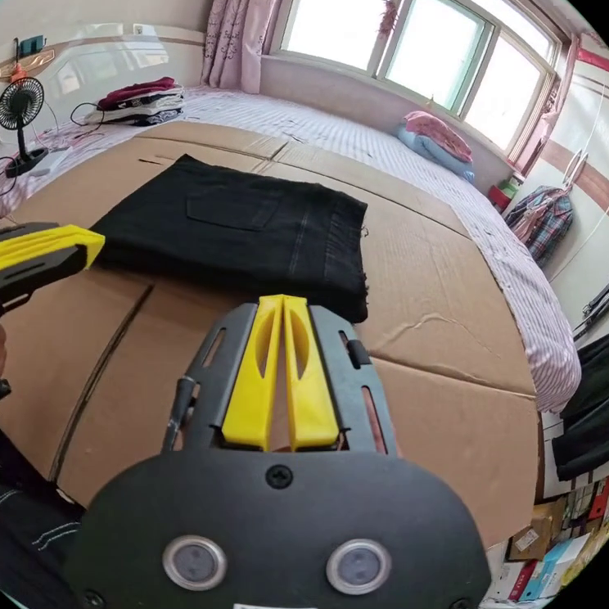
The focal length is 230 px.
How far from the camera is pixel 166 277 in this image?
0.252 m

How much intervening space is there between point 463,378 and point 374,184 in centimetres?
56.3

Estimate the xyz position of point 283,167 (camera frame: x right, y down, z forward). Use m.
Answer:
(-0.047, -0.347, 0.525)

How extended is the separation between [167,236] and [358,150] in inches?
40.19

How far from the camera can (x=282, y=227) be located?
29.3cm

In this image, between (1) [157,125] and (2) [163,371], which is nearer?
(2) [163,371]

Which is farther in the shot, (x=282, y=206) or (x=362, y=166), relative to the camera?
(x=362, y=166)

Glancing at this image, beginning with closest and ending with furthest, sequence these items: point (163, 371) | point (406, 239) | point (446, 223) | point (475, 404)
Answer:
1. point (163, 371)
2. point (475, 404)
3. point (406, 239)
4. point (446, 223)

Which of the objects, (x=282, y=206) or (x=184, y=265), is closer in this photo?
(x=184, y=265)

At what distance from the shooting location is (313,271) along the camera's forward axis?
0.249 metres

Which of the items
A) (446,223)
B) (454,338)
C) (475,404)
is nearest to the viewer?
(475,404)

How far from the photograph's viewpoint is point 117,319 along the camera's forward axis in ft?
0.660

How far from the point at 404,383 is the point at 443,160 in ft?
6.041

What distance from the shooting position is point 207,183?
0.337m

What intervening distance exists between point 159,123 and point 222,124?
277 mm

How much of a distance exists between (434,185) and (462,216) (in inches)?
11.10

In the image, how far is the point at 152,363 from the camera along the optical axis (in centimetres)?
19.3

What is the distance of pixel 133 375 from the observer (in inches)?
7.07

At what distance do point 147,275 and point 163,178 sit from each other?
215 millimetres

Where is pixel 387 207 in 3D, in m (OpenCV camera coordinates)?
(0.213, -0.240, 0.534)

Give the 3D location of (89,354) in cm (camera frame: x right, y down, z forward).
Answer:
(-22.0, 5.5, 17.0)

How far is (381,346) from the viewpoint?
10.65 inches

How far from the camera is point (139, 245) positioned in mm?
220
